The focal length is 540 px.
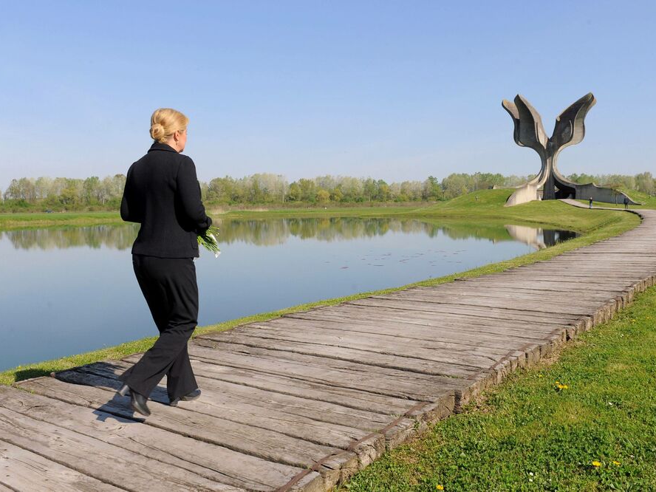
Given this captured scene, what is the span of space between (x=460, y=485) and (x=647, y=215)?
124 ft

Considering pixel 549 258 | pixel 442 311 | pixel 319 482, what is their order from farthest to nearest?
pixel 549 258 > pixel 442 311 > pixel 319 482

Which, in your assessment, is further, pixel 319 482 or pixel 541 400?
pixel 541 400

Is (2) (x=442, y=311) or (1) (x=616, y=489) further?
(2) (x=442, y=311)

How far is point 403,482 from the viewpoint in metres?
3.06

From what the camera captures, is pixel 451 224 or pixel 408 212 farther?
pixel 408 212

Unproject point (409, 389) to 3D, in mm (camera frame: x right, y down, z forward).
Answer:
(638, 1123, 4232)

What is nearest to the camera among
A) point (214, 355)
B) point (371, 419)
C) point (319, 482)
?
point (319, 482)

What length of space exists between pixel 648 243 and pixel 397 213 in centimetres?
5410

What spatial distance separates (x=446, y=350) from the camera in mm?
5363

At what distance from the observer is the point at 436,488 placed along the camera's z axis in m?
3.00

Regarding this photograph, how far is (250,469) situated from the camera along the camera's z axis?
117 inches

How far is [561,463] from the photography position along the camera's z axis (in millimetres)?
3263

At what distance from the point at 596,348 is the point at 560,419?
2310mm

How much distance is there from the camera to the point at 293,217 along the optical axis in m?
76.3

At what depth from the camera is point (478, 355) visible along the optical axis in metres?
5.12

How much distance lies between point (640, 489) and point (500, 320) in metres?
3.82

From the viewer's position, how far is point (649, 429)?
3.68 meters

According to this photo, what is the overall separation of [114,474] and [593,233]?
27.2 meters

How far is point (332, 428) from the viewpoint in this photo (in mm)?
3496

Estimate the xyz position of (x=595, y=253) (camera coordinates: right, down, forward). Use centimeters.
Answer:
(732, 19, 1471)

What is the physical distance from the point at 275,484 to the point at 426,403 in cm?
148

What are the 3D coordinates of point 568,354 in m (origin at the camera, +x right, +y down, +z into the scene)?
(2.53, 1.15, 5.65)
